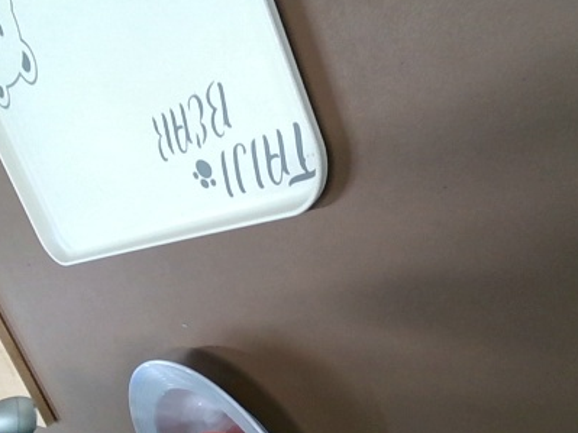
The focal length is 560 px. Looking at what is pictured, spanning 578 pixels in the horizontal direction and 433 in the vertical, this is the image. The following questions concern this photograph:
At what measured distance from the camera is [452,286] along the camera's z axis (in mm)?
279

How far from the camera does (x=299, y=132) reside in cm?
30.6

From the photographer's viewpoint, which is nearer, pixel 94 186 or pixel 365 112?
pixel 365 112

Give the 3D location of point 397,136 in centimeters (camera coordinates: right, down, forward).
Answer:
(5.1, -3.7, 27.1)

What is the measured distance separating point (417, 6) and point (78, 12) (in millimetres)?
254

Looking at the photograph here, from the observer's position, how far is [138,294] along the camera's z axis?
493 mm

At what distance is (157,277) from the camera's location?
1.516ft

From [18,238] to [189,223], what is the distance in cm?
33.0

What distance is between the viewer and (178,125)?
368mm

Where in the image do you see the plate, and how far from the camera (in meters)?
[157,398], 0.482 meters

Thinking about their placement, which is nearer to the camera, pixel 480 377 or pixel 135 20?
pixel 480 377

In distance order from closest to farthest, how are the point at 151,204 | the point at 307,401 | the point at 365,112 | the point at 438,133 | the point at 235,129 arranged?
the point at 438,133
the point at 365,112
the point at 235,129
the point at 307,401
the point at 151,204

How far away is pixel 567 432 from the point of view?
0.265 meters

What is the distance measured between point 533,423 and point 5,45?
48.3cm

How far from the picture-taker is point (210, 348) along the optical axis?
0.448 metres

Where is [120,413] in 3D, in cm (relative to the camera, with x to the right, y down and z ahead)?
(-19.6, 23.0, 63.1)

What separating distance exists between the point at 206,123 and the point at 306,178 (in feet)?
0.262

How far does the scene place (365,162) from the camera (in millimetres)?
288
